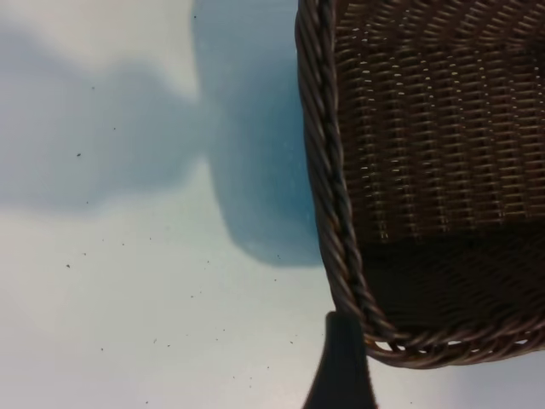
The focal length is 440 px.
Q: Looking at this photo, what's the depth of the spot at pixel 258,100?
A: 0.152 metres.
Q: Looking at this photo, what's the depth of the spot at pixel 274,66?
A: 0.155 metres.
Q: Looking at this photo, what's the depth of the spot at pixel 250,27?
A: 0.154 metres.
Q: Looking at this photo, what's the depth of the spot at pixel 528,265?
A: 0.147 metres.
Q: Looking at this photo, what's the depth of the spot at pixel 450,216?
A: 0.155 metres.
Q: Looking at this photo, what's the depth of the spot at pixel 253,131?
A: 0.150 metres.
